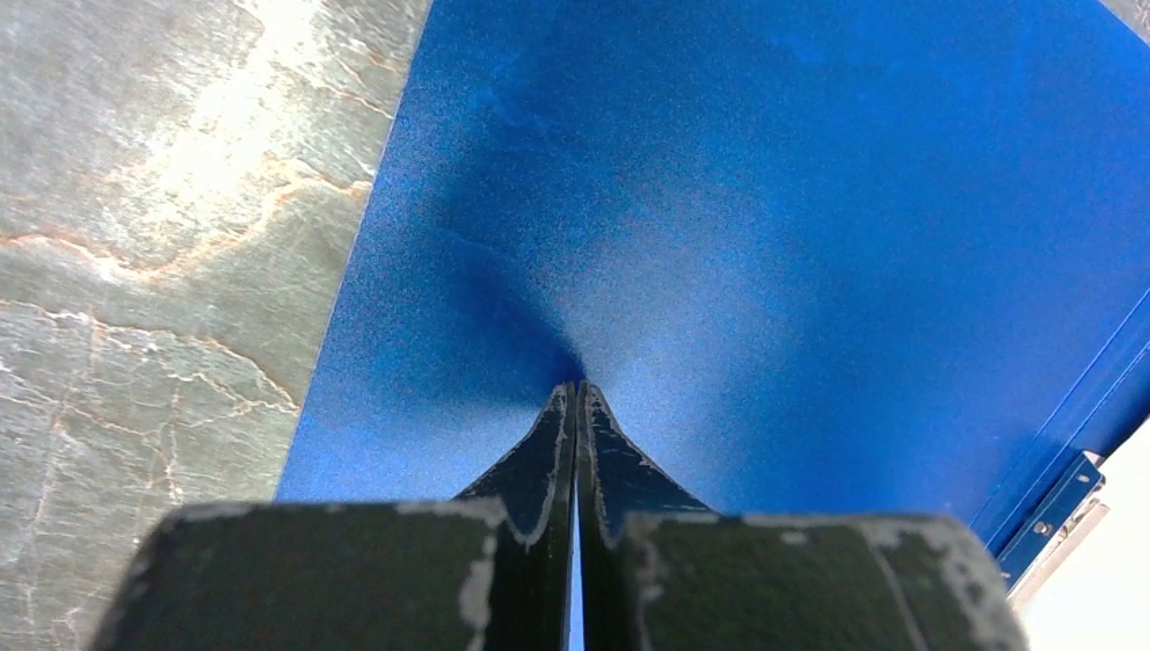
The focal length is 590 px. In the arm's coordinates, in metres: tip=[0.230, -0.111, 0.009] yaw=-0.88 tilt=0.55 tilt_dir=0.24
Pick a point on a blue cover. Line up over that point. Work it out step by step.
Blue cover: at (776, 210)
Where the gripper would land: (574, 395)
Gap right in the image ≈ 0.052 m
Gap up in the image ≈ 0.045 m
Image right, in the arm's axes = (cos(yaw), sin(yaw)) = (cos(-0.88), sin(-0.88)) = (0.637, -0.771)
Image up, in the arm's axes = (-sin(yaw), cos(yaw)) = (0.771, 0.637)
Move = gap right * image right + gap up * image up = 0.052 * (0.637, -0.771) + 0.045 * (0.771, 0.637) = (0.068, -0.011) m
Goal = tip + move = (0.230, -0.111) + (0.068, -0.011) = (0.298, -0.122) m
Length of the move = sqrt(0.068^2 + (-0.011)^2) = 0.069 m
Lined up to begin with (within 0.02 m)? 0.069 >= 0.02, so no
